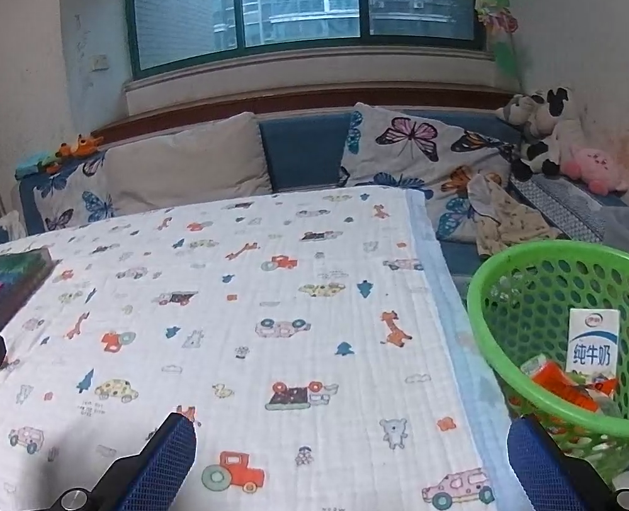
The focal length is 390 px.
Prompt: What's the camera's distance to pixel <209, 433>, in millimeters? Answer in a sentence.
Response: The camera is separated from pixel <209, 433> by 265 mm.

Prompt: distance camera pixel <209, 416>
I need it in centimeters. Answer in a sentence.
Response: Looking through the camera, pixel <209, 416> is about 28.1 cm away.

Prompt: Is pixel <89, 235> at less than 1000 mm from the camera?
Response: yes

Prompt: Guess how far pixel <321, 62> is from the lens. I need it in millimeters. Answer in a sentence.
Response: From where the picture was taken, pixel <321, 62> is about 1878 mm away.

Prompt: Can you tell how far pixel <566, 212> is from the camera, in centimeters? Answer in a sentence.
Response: The distance from the camera to pixel <566, 212> is 98.7 cm.

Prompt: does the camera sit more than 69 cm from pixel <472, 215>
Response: yes

